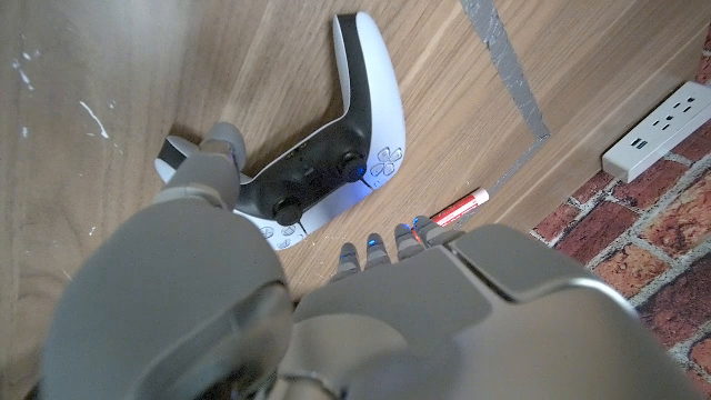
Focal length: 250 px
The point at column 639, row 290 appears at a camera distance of 42 centimeters.
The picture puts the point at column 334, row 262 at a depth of 32 centimeters.
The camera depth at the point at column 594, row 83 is 30 centimeters.
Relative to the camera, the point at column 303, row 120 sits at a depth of 19 centimeters.
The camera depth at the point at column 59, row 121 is 13 centimeters.
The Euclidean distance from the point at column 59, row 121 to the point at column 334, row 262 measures 26 centimeters.
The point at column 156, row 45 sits 13 centimeters from the camera.
